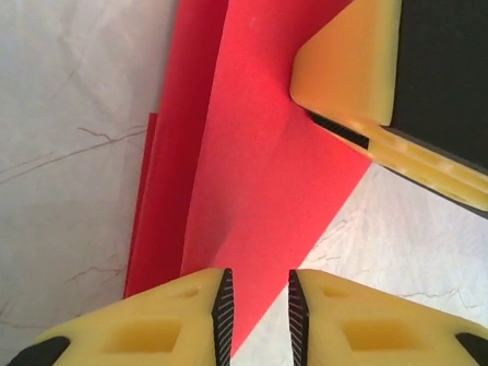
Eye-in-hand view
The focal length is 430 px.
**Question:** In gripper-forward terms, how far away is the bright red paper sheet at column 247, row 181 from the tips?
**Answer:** ~1.2in

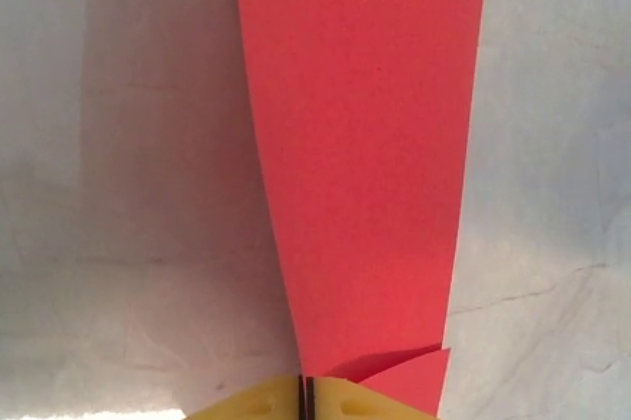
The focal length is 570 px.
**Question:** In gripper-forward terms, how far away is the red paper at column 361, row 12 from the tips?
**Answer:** ~2.9in

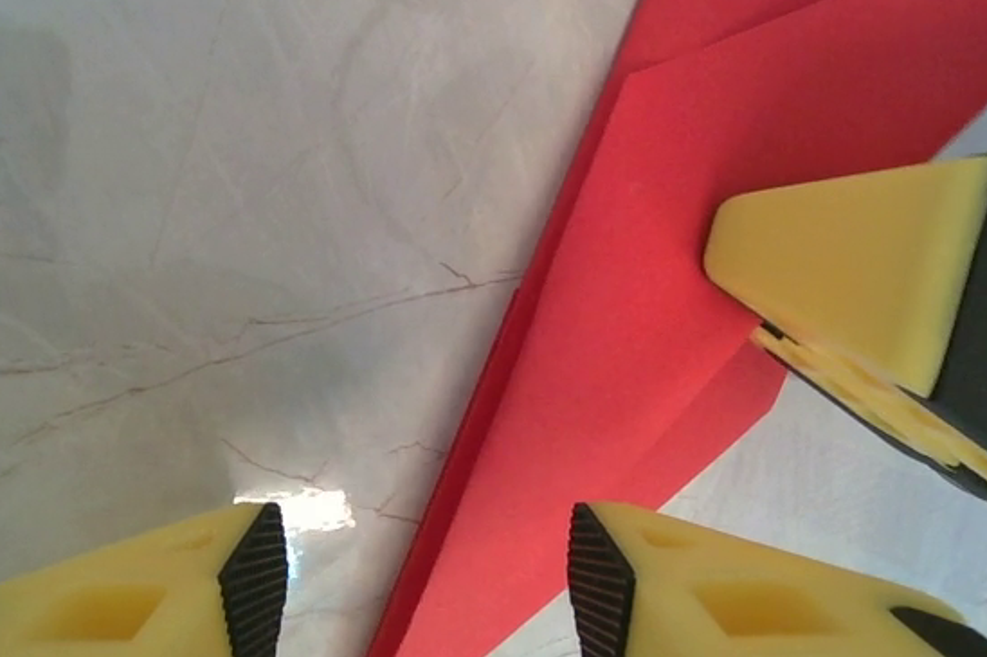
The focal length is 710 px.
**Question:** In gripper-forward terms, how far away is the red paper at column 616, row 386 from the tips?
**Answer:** ~1.6in

